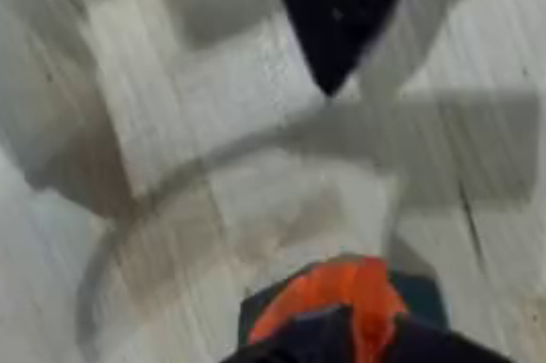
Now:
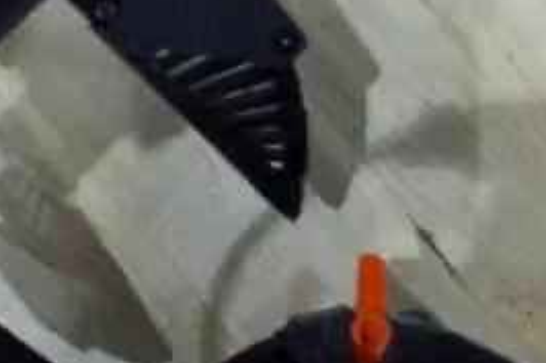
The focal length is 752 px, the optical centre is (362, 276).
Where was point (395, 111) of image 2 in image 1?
[490, 65]
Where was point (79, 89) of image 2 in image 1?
out of view
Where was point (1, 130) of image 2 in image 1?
out of view
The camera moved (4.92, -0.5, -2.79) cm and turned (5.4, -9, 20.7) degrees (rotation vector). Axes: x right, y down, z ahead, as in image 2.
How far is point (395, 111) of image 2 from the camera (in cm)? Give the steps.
Match in image 1: (490, 65)
Lens distortion: small
With the camera's turn undone = (490, 65) rotated by (-5.4, 9, -20.7) degrees = (536, 80)
Shift in x = 536 - 395 = 141 px
Pixels from centre = 536 - 362 = 174 px
Depth = (focal length * move right - pixels from centre * move ahead) / shift = (752 * 4.92 - 174 * (-2.79)) / 141 = (3699.84 - (-485.46)) / 141 = 4185.3 / 141 = 29.7 cm
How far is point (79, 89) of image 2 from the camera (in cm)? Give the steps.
Match in image 1: out of view, so can't triangulate
Depth: about 31.2 cm
